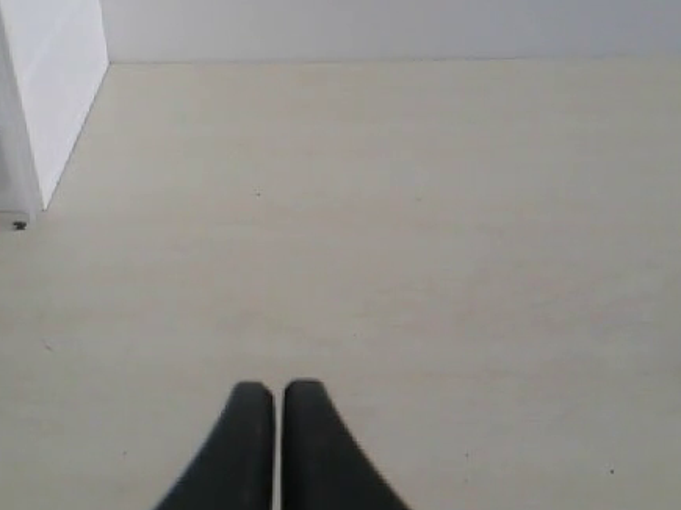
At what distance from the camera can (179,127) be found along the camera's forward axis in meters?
0.57

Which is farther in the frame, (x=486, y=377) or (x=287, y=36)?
(x=287, y=36)

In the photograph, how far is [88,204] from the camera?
0.48 meters

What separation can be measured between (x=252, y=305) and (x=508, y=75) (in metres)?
0.36

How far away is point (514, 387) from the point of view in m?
0.37

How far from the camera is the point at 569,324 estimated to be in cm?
40.9

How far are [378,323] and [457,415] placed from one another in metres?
0.07

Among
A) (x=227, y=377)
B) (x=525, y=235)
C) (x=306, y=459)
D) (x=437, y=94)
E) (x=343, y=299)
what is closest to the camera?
(x=306, y=459)

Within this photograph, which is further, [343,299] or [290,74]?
[290,74]

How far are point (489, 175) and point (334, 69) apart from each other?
203mm

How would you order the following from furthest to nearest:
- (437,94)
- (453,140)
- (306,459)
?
(437,94) > (453,140) > (306,459)

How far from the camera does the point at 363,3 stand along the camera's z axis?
2.089 ft

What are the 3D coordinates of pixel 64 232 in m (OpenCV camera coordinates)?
(-0.167, -0.014, 0.459)

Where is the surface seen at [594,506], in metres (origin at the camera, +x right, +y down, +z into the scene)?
(0.101, 0.100, 0.322)

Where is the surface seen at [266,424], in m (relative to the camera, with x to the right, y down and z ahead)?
(-0.010, 0.022, 0.101)

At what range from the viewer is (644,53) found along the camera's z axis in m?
0.68

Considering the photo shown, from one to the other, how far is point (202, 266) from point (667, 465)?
24.9 centimetres

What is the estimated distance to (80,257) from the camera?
0.44 meters

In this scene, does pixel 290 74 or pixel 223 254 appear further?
pixel 290 74

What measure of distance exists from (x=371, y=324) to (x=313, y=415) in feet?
0.98

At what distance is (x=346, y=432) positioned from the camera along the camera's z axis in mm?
98

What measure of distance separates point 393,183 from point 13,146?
23.9cm

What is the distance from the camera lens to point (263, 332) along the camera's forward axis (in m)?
0.39
